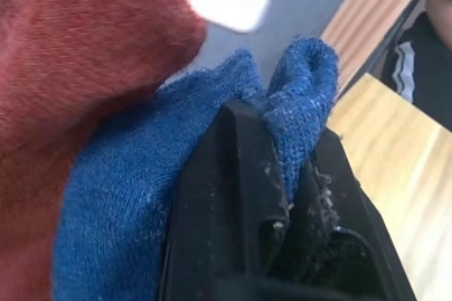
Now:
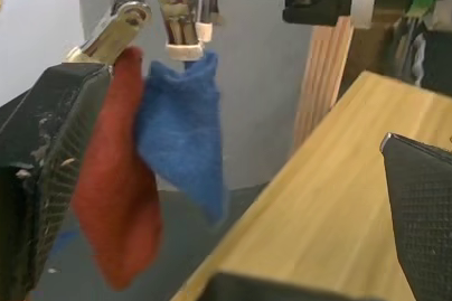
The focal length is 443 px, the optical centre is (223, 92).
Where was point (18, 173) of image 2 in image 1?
on the gripper
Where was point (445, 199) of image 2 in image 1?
on the gripper
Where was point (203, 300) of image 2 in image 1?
on the gripper
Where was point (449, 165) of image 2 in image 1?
on the gripper
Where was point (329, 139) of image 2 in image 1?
hidden
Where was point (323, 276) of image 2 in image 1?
out of view
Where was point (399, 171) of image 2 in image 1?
on the gripper
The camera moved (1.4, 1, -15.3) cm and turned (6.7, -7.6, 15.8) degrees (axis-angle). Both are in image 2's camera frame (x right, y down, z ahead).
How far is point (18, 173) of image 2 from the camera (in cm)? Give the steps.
In image 1: it moves with the camera, so can't triangulate
Depth by eye: about 6.2 cm
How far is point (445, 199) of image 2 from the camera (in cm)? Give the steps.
In image 1: it moves with the camera, so can't triangulate
Depth by eye: about 8.2 cm
